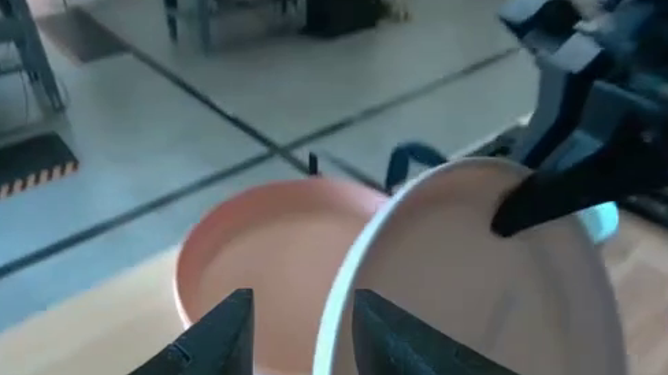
Measured sideways from the fingers, the position of the tan-pink plate seen at (x=270, y=241) is one centimetre left.
Along where the gripper points, the separation between its tips and the tan-pink plate seen at (x=270, y=241) is twenty-five centimetres.
